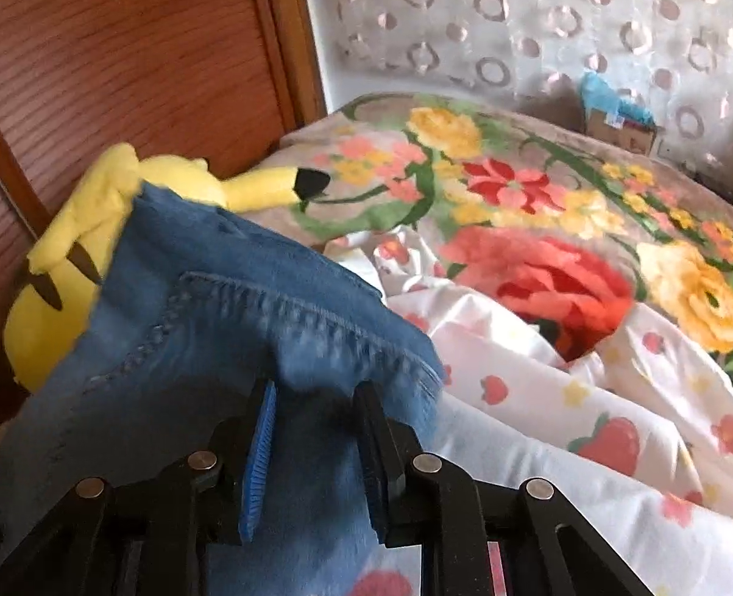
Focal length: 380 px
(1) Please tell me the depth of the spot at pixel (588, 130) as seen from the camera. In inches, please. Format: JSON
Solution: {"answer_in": 46.1}
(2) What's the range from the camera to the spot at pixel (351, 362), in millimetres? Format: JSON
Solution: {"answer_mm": 129}
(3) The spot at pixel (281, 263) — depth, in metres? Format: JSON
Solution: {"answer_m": 0.143}
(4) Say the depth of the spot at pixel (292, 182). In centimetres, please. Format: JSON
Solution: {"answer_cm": 50.7}
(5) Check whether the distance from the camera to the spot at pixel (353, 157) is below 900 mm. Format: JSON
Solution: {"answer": true}
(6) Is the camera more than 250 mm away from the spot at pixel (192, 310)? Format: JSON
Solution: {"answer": false}
